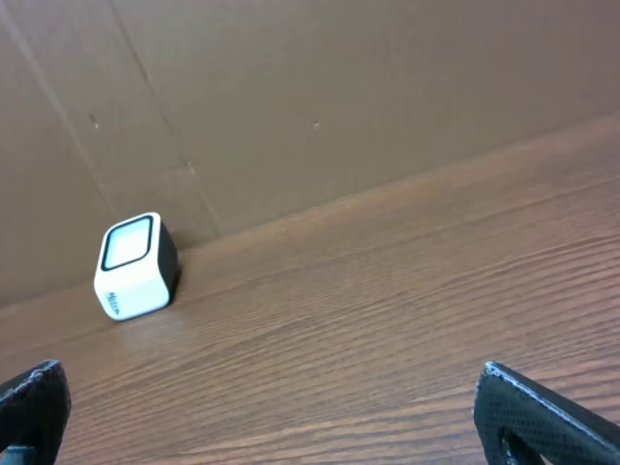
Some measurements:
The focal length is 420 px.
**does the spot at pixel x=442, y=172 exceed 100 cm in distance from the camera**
no

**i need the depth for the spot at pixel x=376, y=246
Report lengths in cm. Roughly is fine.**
approx. 49 cm

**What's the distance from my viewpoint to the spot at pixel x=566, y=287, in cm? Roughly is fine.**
approx. 35 cm

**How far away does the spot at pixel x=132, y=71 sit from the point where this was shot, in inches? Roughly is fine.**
approx. 22 in

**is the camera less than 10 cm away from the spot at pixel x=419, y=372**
no

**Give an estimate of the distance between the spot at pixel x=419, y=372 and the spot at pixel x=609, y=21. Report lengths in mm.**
approx. 521 mm

